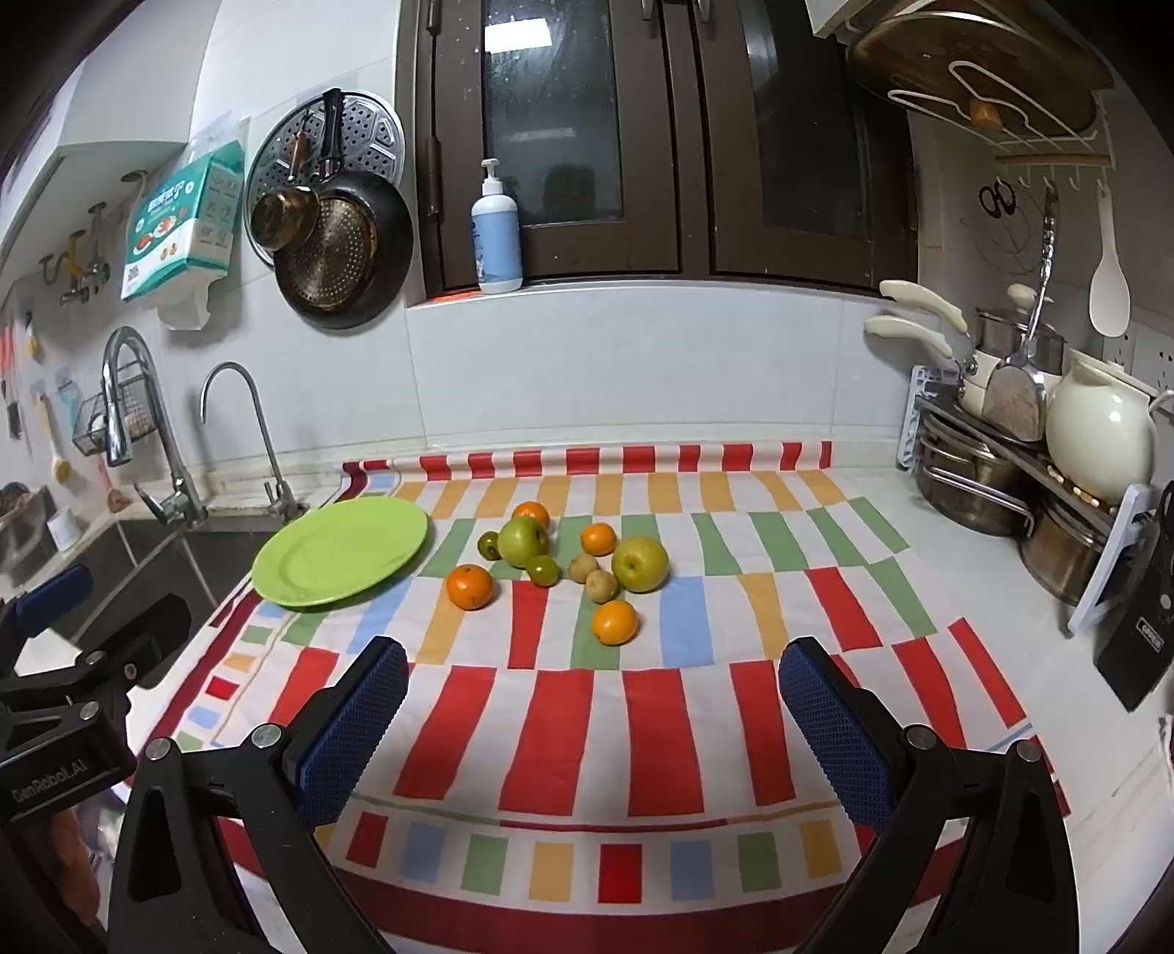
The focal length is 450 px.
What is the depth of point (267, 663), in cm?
31.2
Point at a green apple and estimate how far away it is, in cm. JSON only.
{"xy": [637, 561], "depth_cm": 37.7}
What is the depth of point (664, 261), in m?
0.557
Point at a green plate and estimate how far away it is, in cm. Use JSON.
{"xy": [352, 544], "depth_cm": 47.6}
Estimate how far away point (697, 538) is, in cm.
46.7
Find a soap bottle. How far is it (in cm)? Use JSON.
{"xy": [495, 213], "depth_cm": 47.4}
